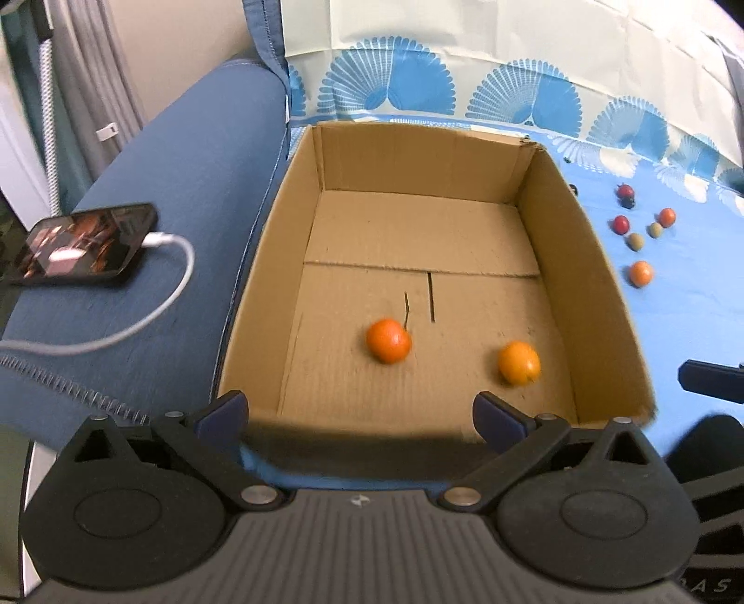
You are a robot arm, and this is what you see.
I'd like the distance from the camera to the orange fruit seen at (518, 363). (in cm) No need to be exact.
About 27 centimeters from the camera.
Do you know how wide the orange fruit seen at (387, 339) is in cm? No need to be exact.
roughly 4 centimeters
